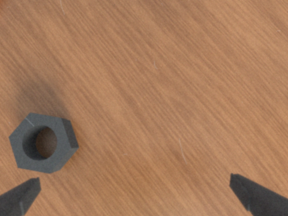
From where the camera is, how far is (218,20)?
0.618 feet

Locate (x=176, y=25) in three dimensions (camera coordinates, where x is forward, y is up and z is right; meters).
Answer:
(0.187, 0.066, 0.026)

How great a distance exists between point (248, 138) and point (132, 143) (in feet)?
0.285

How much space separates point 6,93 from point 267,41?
21.0cm

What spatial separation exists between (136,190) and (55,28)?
14.4 centimetres

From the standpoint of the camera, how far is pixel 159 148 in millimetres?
173

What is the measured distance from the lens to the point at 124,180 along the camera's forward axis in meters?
0.169

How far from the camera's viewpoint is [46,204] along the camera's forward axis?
16.6 centimetres

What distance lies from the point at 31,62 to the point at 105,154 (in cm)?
9.4

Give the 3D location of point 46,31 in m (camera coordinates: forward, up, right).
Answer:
(0.186, 0.062, -0.079)

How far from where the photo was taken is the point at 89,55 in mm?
183

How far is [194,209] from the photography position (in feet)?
0.547

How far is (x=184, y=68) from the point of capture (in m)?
0.182

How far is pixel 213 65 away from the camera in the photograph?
18.3cm
